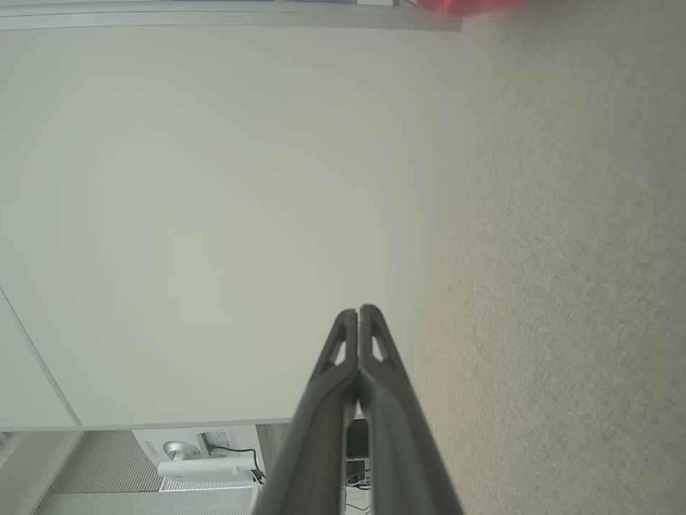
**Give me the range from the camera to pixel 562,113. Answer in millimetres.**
186

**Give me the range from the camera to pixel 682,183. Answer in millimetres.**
118

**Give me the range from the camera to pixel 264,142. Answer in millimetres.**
664

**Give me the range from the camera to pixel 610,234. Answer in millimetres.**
149

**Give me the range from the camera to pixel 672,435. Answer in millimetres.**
116

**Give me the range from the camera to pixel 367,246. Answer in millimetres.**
764

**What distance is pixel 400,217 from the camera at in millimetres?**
734

